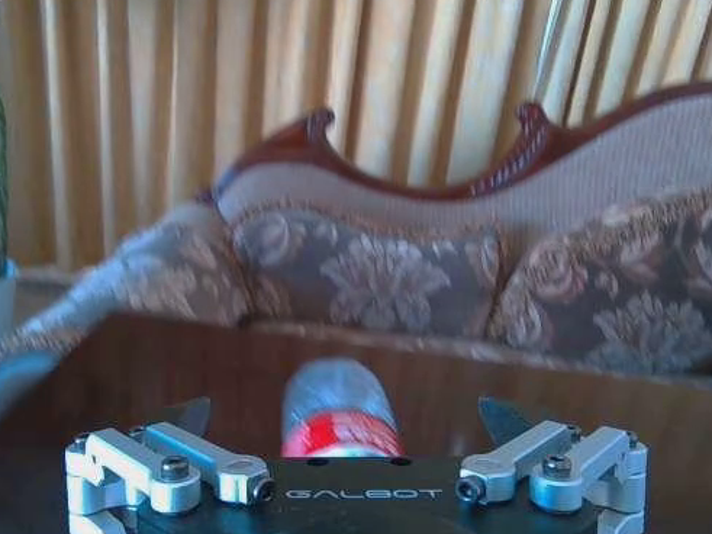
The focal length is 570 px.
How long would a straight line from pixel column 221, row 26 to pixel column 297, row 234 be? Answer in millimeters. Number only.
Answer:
1048
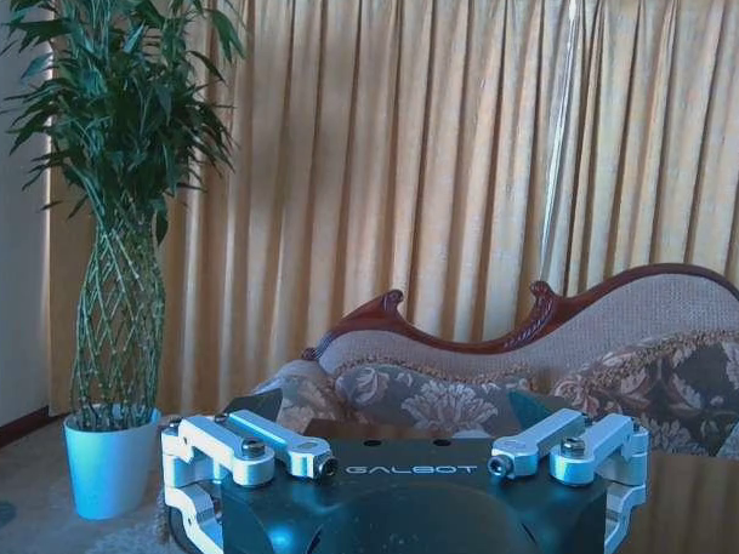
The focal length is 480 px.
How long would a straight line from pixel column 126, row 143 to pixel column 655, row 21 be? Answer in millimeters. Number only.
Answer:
2403
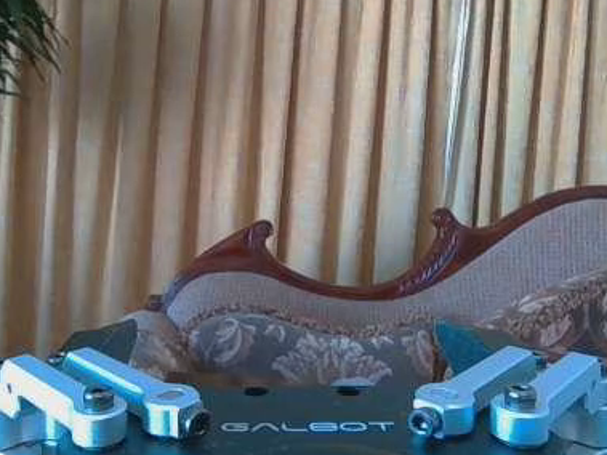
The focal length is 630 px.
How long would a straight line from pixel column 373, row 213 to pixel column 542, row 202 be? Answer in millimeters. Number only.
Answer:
690
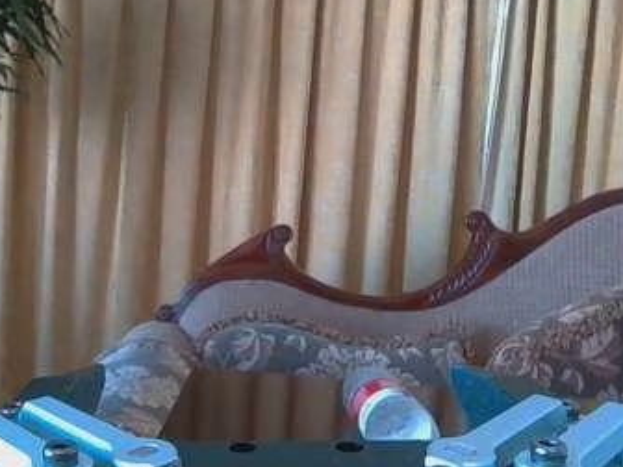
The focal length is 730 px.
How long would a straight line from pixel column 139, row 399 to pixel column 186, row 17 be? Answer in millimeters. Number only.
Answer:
1579
